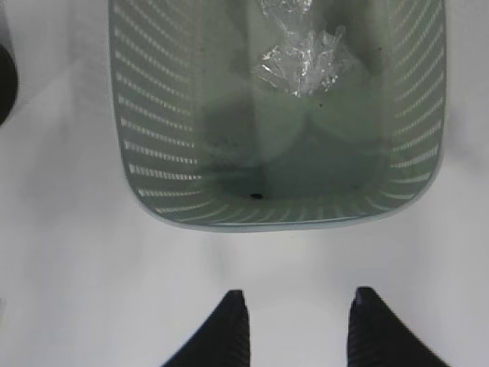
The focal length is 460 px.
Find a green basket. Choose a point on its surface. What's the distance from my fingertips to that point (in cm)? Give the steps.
Where the fingertips would meet: pixel (295, 302), depth ≈ 12.1 cm
Green basket: pixel (226, 153), depth ≈ 29.9 cm
Forward = object depth − fingertip depth = 29.9 − 12.1 = 17.8 cm
Right of the fingertips ≈ -4.7 cm
Down from the fingertips ≈ -6.0 cm
Distance = √(forward² + right² + down²) = √(17.8² + (-4.7)² + (-6.0)²) = 19.4 cm
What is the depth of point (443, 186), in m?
0.288
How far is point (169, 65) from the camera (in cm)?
27.9
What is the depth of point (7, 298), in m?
0.306
